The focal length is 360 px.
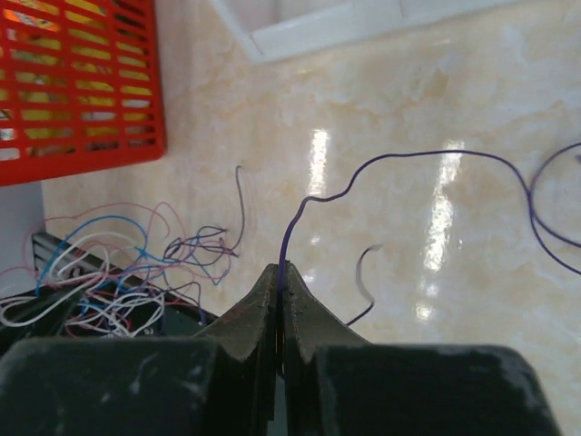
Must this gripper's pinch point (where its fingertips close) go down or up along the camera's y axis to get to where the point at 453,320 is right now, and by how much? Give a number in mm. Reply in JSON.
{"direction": "down", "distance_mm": 60}

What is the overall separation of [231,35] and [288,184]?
0.163 meters

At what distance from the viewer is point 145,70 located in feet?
1.313

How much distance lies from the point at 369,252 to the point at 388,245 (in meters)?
0.019

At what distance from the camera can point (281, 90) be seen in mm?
338

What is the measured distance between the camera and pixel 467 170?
0.860ft

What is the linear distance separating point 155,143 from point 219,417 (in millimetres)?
432

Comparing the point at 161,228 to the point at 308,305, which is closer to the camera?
the point at 308,305

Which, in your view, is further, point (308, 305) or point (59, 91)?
point (59, 91)

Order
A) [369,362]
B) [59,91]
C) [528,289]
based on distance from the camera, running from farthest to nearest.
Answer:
[59,91] → [528,289] → [369,362]

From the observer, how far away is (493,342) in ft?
0.897

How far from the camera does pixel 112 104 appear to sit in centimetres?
36.8

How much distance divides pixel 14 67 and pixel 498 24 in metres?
0.367

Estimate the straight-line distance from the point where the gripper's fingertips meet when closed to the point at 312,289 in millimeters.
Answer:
217

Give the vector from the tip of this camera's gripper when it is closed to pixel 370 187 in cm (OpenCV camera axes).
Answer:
(7.3, -4.9, 15.8)

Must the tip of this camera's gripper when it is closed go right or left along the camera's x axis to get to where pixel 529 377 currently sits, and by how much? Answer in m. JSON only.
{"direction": "right", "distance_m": 0.026}

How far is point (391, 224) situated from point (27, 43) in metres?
0.341

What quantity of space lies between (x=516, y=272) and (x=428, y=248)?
0.063m

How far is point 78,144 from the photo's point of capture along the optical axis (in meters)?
0.340

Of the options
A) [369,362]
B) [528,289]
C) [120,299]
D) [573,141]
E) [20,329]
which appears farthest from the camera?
[120,299]

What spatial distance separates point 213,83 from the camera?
1.258ft

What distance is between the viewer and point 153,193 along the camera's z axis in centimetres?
47.4

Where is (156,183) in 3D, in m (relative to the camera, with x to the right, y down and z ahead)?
(-0.176, -0.049, 0.467)

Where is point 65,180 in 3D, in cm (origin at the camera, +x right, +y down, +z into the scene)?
(-38.3, -6.9, 60.1)

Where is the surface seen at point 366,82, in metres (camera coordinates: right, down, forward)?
(0.063, -0.115, 0.293)

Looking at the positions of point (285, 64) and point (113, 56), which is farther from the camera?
point (113, 56)

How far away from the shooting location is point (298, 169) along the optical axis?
34.4 centimetres
